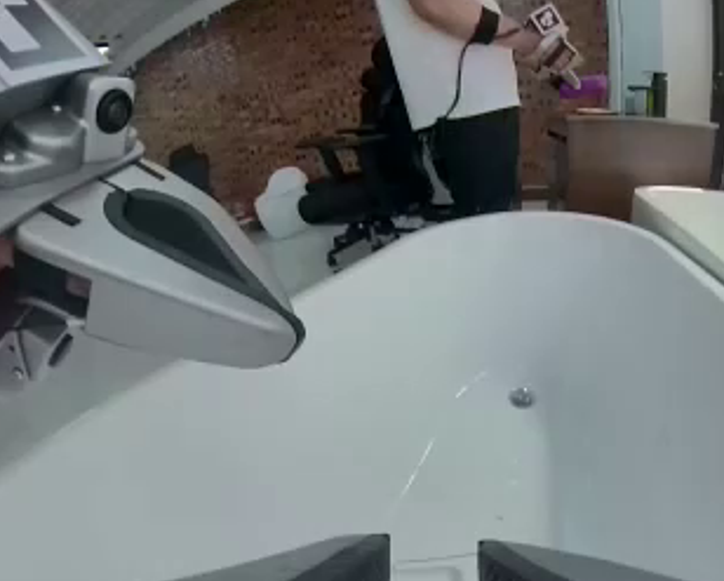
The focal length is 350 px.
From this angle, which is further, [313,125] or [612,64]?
[313,125]

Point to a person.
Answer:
[459,27]

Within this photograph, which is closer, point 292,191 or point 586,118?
point 586,118

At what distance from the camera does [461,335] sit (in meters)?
0.83

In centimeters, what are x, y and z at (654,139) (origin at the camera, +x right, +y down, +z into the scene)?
(83.0, -50.0, 82.2)

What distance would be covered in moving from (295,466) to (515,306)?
2.131ft

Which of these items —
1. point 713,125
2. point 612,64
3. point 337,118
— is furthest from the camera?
point 337,118

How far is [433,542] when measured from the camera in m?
0.52

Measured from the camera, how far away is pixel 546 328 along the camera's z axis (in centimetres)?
79.8

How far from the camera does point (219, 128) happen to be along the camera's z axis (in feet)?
14.68

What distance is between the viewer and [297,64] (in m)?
3.90

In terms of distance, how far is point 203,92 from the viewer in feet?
14.35

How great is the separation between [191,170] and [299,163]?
1.23m

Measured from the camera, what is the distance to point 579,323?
72.5 cm

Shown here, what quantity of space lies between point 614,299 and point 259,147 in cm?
454.1

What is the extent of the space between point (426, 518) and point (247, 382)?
425 millimetres

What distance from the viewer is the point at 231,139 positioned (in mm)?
4483

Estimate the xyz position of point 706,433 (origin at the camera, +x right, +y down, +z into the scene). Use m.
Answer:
(0.416, 0.161, 0.279)
